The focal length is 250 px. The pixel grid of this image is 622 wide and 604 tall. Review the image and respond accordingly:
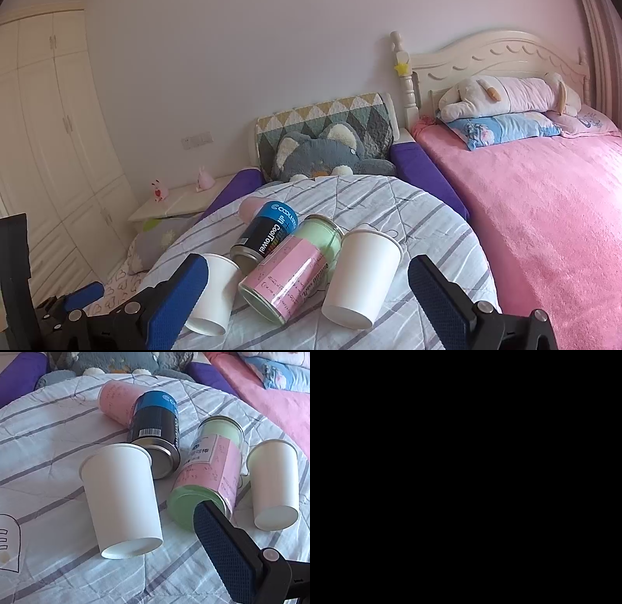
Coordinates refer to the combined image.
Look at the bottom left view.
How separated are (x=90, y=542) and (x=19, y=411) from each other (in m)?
0.246

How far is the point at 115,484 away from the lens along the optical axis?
7.91 inches

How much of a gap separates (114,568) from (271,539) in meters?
0.172

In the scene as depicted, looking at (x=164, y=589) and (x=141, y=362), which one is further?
(x=141, y=362)

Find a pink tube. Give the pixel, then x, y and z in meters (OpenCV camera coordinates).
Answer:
[116, 404], at (-0.051, -0.099, 0.320)

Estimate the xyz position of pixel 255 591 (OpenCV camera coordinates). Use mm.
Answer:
(35, 38, 70)

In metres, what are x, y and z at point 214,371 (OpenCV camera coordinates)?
(0.267, -0.422, 0.939)

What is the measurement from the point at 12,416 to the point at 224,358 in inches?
42.61

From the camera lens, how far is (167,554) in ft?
0.739

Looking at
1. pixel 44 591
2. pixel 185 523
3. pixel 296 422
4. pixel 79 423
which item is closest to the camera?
pixel 44 591

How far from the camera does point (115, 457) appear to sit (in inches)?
8.43

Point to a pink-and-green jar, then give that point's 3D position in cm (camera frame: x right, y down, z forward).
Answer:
(209, 472), at (5.1, -0.3, 22.2)

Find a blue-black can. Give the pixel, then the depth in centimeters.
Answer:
(155, 429), 26.0 centimeters

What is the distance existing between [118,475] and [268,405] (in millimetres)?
794

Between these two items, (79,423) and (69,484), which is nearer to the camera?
(69,484)

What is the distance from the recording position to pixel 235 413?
16.87 inches

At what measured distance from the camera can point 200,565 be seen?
0.222m

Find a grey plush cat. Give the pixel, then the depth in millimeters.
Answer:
(116,353), 827 millimeters

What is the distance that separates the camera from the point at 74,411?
35.4 cm

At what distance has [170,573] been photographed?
0.695ft

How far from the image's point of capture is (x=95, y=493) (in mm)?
202
